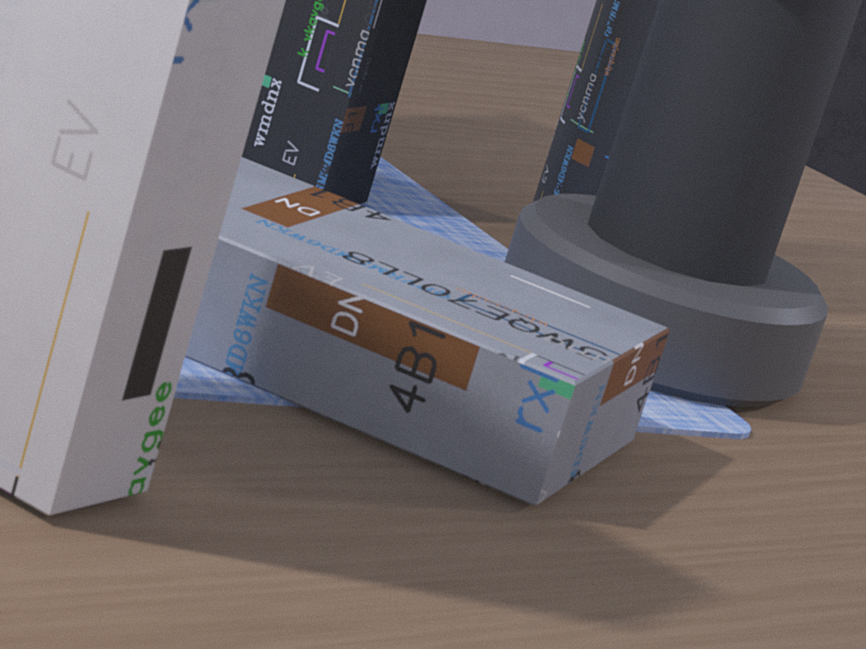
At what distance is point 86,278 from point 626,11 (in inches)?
14.90

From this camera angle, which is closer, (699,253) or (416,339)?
(416,339)

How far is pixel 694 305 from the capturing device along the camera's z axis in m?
0.88

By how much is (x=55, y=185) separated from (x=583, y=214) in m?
0.33

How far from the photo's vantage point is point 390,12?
0.96m

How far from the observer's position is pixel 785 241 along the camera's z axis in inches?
45.37

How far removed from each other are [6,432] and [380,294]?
0.480 ft

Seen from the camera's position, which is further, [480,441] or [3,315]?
[480,441]

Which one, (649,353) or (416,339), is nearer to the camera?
(416,339)

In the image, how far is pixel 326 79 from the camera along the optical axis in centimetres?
96.4

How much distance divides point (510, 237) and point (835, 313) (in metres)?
0.13

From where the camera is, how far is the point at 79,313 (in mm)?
642

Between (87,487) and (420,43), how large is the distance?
0.69m

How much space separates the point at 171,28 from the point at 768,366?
332mm

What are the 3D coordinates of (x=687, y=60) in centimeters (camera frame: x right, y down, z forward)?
(8.1, -8.4, 88.5)

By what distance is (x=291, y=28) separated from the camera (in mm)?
967

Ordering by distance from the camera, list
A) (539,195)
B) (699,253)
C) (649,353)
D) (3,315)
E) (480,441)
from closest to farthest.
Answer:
(3,315), (480,441), (649,353), (699,253), (539,195)

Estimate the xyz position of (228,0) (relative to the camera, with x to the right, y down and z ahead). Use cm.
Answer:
(-4.6, -7.4, 62.9)

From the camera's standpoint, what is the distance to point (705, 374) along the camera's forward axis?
0.89 m

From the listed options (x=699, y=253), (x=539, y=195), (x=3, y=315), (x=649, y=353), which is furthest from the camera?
(x=539, y=195)

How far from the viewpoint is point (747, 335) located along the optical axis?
2.905 ft

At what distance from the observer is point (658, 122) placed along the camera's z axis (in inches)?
35.18

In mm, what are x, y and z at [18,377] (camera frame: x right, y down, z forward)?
(-98, 12, 653)
